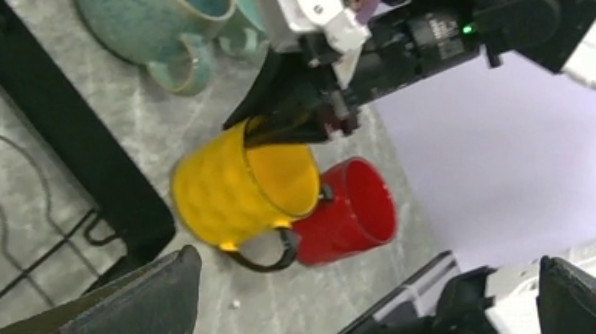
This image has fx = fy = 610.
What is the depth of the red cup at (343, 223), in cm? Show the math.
True size ≈ 7.8 cm
Endpoints: (326, 173), (353, 253)
Size in pixels = sqrt((353 - 326)^2 + (253 - 173)^2) = 84 px
Depth = focal length * true size / size in pixels = 610 * 7.8 / 84 = 56.6 cm
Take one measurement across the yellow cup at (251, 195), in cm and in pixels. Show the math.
True size ≈ 10.9 cm
Endpoints: (179, 163), (303, 218)
Size in pixels = sqrt((303 - 179)^2 + (218 - 163)^2) = 136 px
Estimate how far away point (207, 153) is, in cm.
46.1
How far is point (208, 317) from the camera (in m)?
0.464
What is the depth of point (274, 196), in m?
0.511
